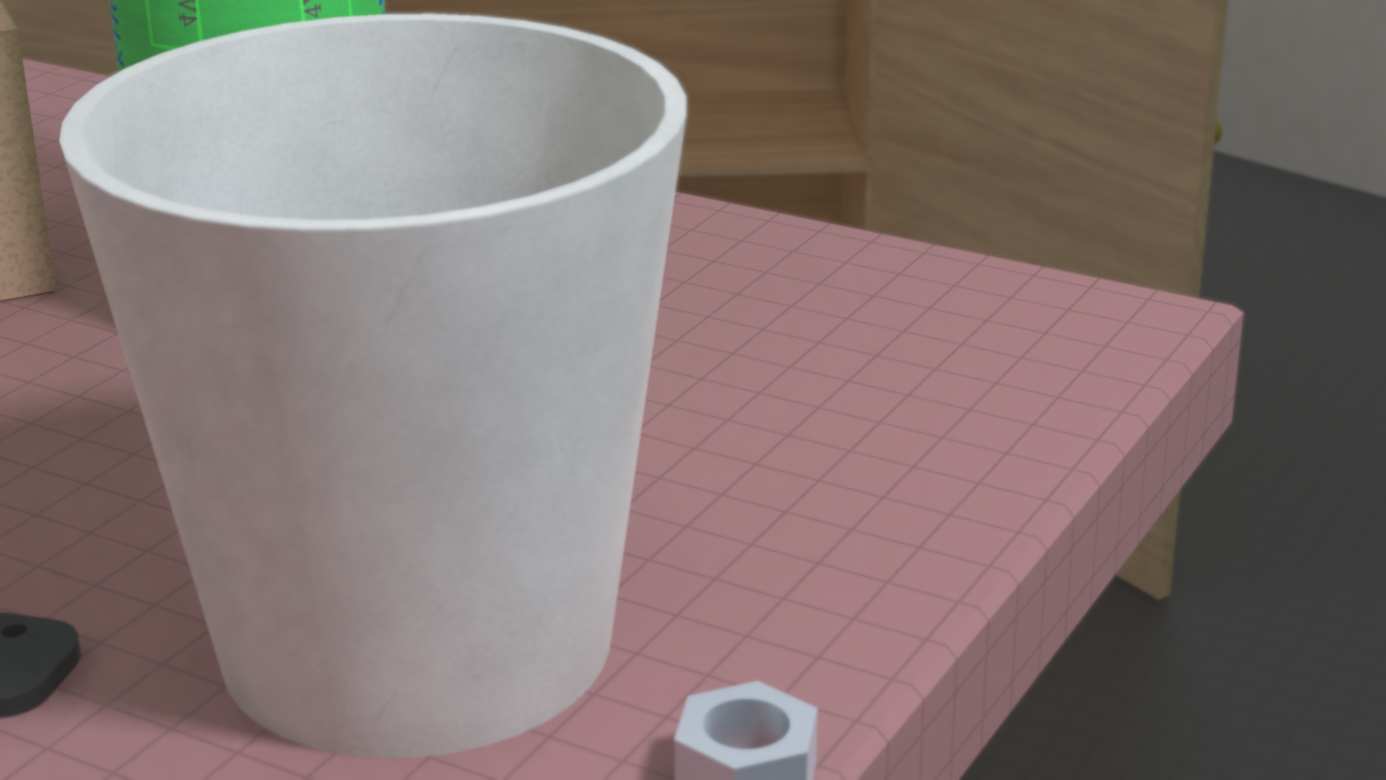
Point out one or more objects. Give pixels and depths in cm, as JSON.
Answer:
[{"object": "cup", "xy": [391, 362], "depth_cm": 30.6}]

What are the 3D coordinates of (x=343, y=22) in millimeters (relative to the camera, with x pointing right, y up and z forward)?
(-56, 59, 369)

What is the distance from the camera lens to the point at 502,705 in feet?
1.136

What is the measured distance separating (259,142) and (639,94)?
0.064m

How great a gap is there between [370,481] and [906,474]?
135mm

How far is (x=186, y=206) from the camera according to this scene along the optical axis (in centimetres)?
30.1

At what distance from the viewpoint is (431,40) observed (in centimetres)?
37.1

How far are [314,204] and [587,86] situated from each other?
0.050 meters

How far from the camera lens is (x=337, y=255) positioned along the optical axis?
0.970 feet

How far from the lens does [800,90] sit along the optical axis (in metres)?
2.369

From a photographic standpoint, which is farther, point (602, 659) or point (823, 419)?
point (823, 419)

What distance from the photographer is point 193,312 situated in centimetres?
30.7

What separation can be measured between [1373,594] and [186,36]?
69.20 inches

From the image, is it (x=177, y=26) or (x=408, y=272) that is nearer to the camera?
(x=408, y=272)

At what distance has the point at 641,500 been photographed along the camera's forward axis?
41.5 cm

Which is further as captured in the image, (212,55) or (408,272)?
(212,55)

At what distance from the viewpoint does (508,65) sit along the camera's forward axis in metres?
0.369

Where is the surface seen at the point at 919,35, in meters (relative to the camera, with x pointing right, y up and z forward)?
(0.203, 0.318, 2.076)
